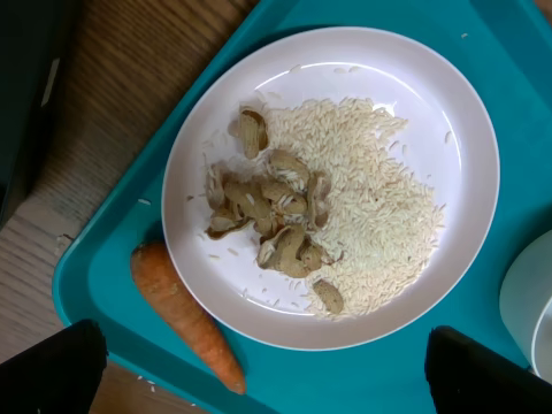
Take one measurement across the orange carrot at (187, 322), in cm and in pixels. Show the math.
Actual size ≈ 2.0 cm
Edge pixels: (175, 330), (205, 311)
Size in pixels = √((205 − 175)² + (330 − 311)²) = 36 px
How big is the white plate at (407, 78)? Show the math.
Actual size ≈ 18.2 cm
Edge pixels: (208, 310), (452, 66)
Size in pixels = √((452 − 208)² + (310 − 66)²) = 345 px
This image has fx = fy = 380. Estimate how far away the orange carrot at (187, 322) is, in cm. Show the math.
Depth = focal length × actual size / size in pixels = 380 × 2.0 / 36 = 21.1 cm
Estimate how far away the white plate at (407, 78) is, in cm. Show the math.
Depth = focal length × actual size / size in pixels = 380 × 18.2 / 345 = 20.0 cm
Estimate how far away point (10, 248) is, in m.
0.22
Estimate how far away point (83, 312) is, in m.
0.23
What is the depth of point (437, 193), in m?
0.22
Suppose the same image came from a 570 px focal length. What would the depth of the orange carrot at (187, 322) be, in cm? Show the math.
Depth = focal length × actual size / size in pixels = 570 × 2.0 / 36 = 31.7 cm
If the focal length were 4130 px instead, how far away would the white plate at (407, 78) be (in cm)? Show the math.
Depth = focal length × actual size / size in pixels = 4130 × 18.2 / 345 = 217.9 cm
